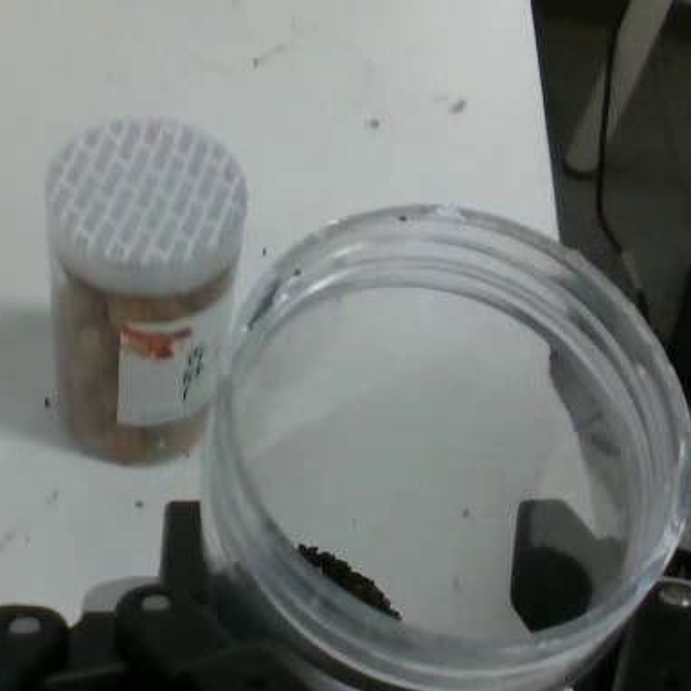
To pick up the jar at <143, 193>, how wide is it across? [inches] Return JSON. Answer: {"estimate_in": 2.3}
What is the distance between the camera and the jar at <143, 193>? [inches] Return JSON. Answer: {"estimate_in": 13.4}
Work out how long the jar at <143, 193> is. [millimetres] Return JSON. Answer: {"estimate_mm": 128}
